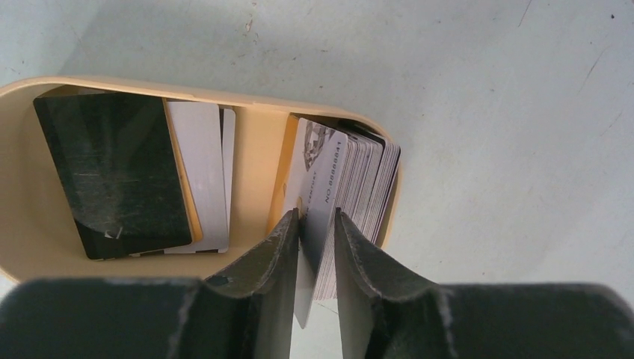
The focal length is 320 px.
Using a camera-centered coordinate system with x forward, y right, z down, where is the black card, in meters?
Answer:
(0.152, -0.101, -0.023)
